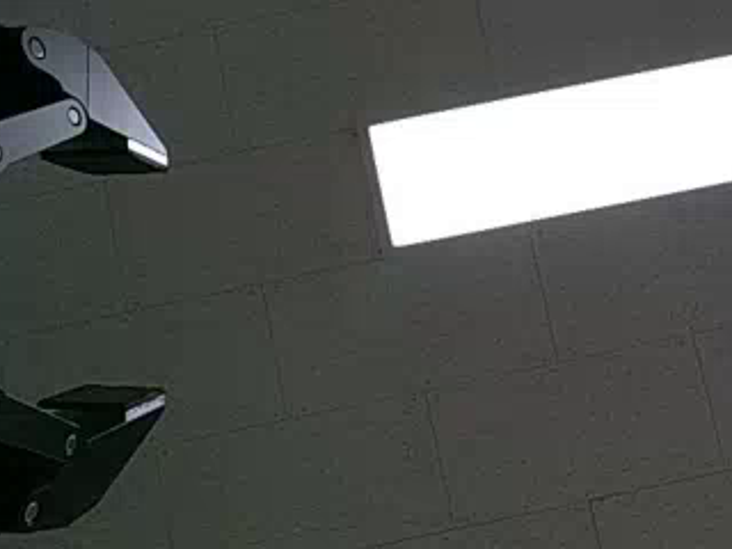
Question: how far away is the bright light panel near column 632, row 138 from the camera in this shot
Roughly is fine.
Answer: roughly 1084 mm

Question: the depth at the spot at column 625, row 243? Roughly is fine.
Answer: roughly 1064 mm

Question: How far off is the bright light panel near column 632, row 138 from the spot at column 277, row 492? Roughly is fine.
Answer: roughly 1093 mm

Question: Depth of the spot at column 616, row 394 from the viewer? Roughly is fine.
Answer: roughly 1042 mm

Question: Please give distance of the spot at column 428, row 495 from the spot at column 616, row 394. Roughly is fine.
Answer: roughly 455 mm

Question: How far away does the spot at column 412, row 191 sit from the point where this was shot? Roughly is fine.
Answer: roughly 1083 mm

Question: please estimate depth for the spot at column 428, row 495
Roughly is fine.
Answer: roughly 1034 mm

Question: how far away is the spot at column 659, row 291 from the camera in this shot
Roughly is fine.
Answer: roughly 1055 mm

